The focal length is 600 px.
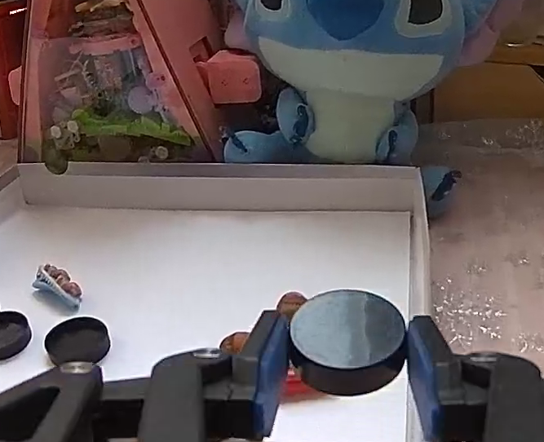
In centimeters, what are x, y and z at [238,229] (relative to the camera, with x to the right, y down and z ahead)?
(-2.2, 0.6, 39.4)

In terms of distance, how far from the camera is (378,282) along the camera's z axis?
32.9cm

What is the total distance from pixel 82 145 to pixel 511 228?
32.4 centimetres

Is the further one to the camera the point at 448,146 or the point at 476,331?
the point at 448,146

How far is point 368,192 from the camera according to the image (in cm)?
39.3

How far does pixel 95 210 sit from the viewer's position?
1.426 feet

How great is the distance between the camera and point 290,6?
0.372m

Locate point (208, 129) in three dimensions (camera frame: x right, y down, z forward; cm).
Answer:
(-4.7, -6.6, 43.6)

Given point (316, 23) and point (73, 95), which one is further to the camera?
point (73, 95)

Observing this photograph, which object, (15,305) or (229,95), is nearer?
(15,305)

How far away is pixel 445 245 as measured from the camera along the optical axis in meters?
0.361

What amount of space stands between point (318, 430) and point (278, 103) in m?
0.249

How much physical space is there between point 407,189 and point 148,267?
0.559ft

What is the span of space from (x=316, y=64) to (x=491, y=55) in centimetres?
16.3

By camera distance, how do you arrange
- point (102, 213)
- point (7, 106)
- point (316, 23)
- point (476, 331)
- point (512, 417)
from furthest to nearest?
point (7, 106) > point (102, 213) > point (316, 23) > point (476, 331) > point (512, 417)

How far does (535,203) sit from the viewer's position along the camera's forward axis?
0.392 m

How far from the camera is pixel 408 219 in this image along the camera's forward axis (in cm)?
38.4

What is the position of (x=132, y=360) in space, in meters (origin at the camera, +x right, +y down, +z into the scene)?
(-0.070, 0.069, 0.291)

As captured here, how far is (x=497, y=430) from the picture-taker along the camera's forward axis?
7.2cm

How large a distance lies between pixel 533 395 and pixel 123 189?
38.3 centimetres

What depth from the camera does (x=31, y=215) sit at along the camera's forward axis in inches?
17.03

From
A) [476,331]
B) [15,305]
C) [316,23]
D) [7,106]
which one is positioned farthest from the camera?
[7,106]

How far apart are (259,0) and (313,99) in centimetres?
7.9
